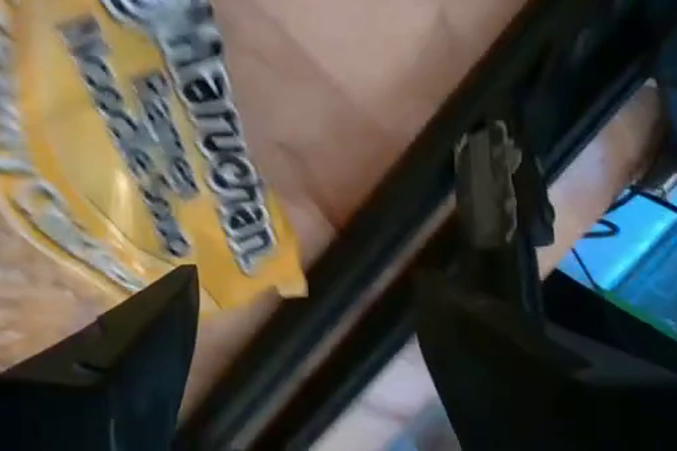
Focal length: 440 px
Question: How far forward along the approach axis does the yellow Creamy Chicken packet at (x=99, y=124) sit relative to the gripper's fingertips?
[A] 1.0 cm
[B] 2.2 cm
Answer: [A]

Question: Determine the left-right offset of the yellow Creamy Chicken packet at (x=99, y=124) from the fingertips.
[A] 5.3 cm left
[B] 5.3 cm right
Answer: [A]

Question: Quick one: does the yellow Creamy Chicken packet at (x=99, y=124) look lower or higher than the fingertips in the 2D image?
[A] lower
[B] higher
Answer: [B]

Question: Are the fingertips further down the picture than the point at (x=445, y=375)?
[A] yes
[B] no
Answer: [B]

